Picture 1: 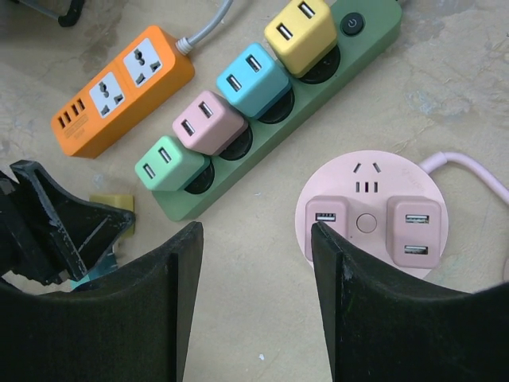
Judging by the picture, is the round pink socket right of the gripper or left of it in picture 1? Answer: Right.
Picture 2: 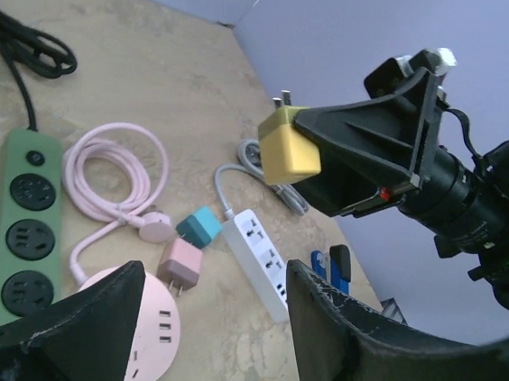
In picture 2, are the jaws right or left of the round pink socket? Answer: Right.
